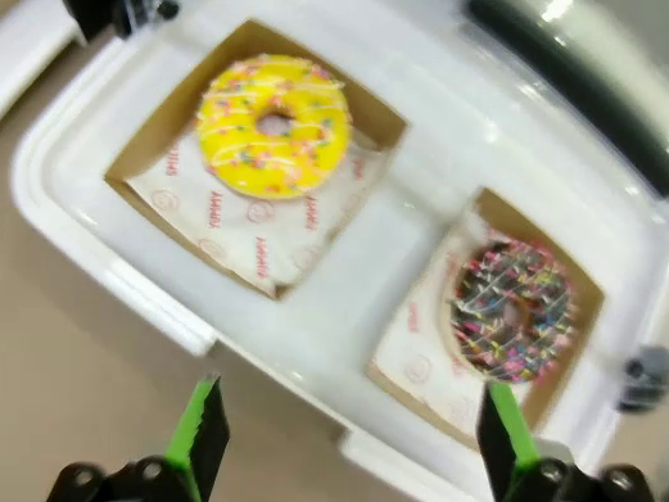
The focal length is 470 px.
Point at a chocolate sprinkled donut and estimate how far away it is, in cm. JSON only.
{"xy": [511, 322], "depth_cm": 27.6}
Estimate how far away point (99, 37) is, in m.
0.29
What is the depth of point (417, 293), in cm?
29.6
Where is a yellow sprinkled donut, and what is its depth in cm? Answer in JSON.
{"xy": [263, 166], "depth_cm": 25.8}
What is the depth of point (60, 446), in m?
0.25
